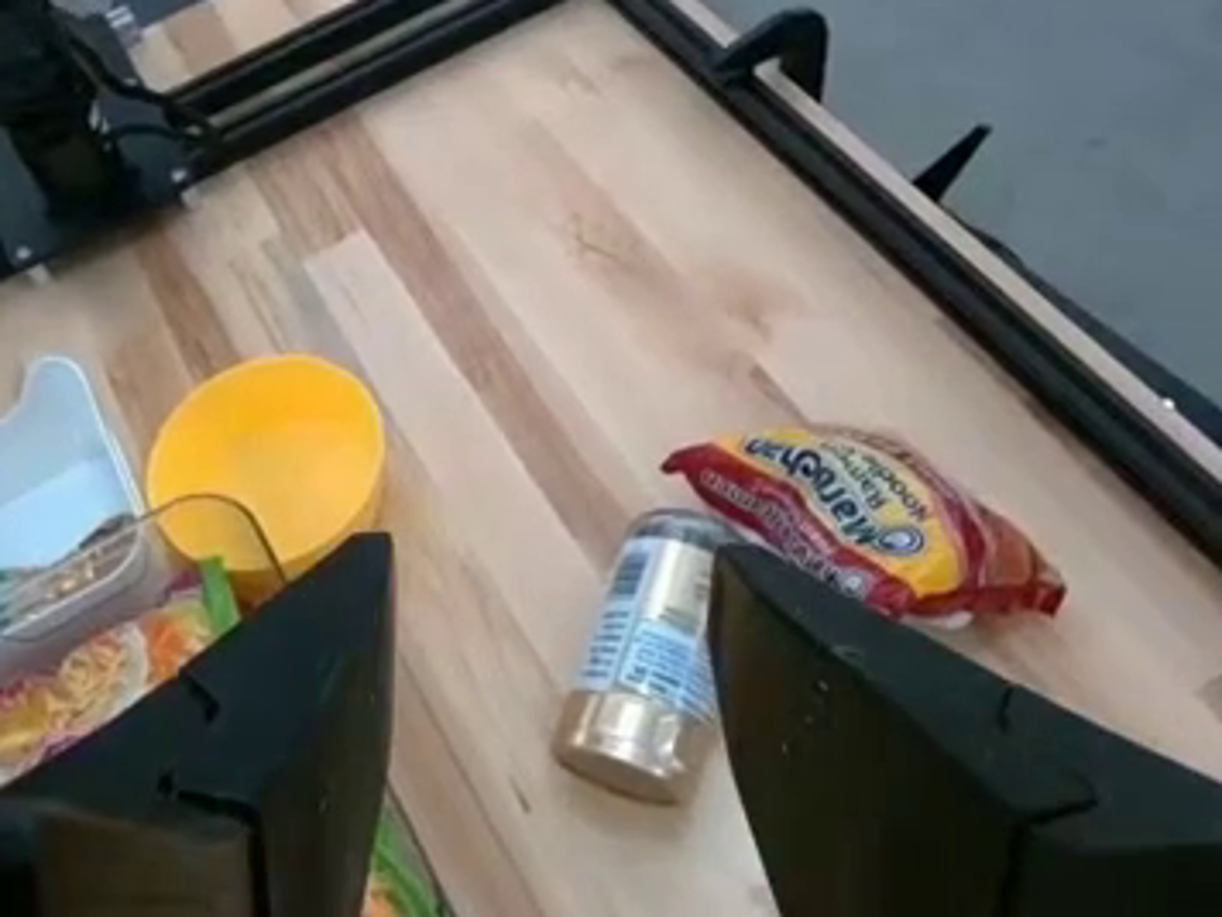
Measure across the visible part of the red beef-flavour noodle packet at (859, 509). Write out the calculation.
Physical span ≈ 13.7 cm
Edges: (739, 437), (1027, 610)
Span in pixels = √((1027 - 739)² + (610 - 437)²) = 336 px
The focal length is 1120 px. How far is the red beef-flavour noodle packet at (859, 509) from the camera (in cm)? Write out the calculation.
Distance from the camera = focal length · physical span / span in pixels = 1120 · 13.7 / 336 = 45.7 cm
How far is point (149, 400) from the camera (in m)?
0.64
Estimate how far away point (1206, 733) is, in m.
0.44
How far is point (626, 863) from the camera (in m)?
0.46
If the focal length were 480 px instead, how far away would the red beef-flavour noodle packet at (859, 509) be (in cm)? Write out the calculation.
Distance from the camera = focal length · physical span / span in pixels = 480 · 13.7 / 336 = 19.6 cm
